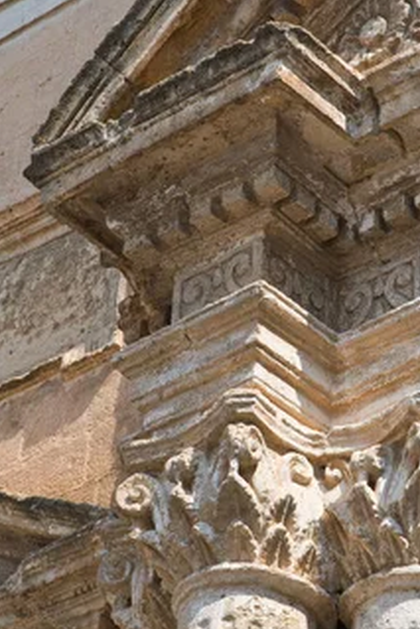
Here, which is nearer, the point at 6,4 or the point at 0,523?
the point at 0,523

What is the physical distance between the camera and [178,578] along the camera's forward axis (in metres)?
13.0

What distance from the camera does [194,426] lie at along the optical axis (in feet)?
44.0

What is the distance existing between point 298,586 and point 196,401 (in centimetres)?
112

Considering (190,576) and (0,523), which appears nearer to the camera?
(190,576)

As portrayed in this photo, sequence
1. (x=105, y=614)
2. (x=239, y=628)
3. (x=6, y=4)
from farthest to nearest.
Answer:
(x=6, y=4), (x=105, y=614), (x=239, y=628)

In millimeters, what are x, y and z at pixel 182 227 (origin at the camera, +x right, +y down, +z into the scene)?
(-79, -249, 14321)

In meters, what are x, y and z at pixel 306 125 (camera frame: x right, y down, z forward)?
(0.27, -0.52, 13.81)

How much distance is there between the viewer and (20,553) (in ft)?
52.7

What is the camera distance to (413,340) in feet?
44.2

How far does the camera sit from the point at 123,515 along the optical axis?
13.5 m

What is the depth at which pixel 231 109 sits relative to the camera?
13739 millimetres

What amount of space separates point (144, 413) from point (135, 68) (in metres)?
1.46

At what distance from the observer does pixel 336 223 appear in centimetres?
1406

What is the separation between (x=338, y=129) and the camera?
13.8m

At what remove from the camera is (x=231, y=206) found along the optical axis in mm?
13967

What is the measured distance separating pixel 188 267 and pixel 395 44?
877 mm

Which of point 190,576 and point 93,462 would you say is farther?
point 93,462

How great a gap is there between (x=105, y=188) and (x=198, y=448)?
4.51 feet

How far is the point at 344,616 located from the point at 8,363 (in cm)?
550

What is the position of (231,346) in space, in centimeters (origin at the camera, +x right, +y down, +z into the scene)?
(6, 9, 1356)

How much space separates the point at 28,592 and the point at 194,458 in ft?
7.97

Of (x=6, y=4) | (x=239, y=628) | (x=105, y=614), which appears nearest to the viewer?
(x=239, y=628)
